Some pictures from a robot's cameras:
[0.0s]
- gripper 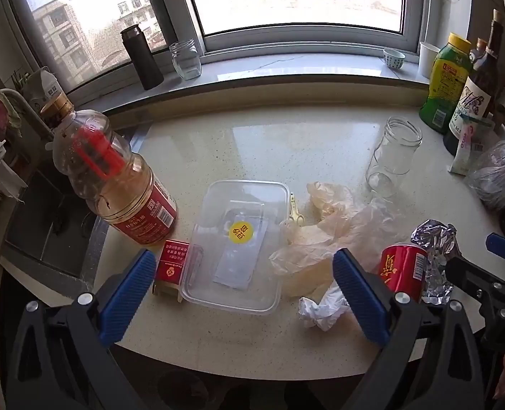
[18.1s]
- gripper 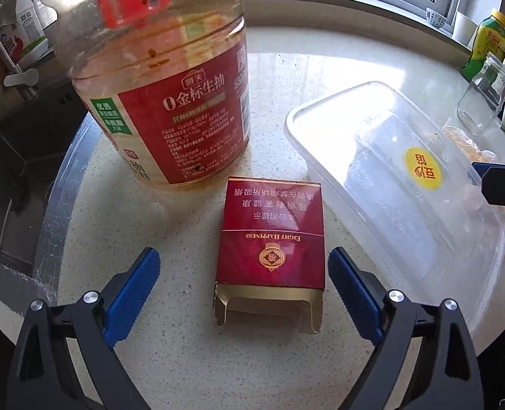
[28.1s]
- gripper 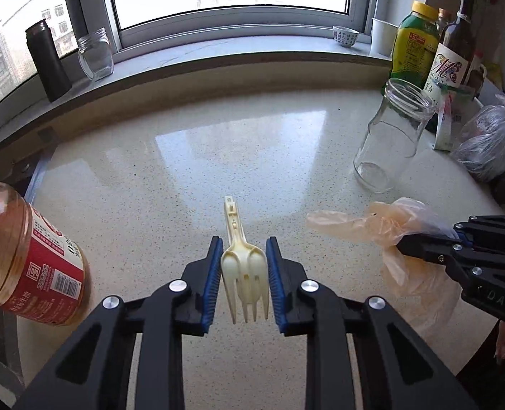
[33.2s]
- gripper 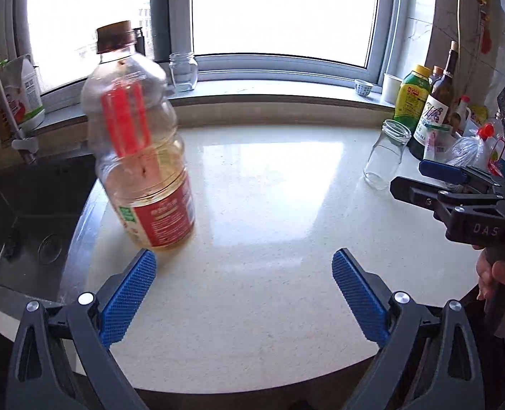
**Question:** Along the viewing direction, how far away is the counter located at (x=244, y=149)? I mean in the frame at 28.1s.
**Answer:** About 26.4 cm

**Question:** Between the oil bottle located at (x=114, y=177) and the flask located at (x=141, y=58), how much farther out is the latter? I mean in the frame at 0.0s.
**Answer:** About 20.0 cm

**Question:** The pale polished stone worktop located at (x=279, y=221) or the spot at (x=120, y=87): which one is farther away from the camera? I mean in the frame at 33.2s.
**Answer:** The pale polished stone worktop located at (x=279, y=221)

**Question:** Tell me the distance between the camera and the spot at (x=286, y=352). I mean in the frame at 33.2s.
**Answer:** About 18.9 cm

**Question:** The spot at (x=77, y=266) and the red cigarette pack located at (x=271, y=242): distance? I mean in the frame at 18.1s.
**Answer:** About 14.9 cm

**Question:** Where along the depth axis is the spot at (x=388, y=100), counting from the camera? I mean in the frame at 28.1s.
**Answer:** About 15.4 cm

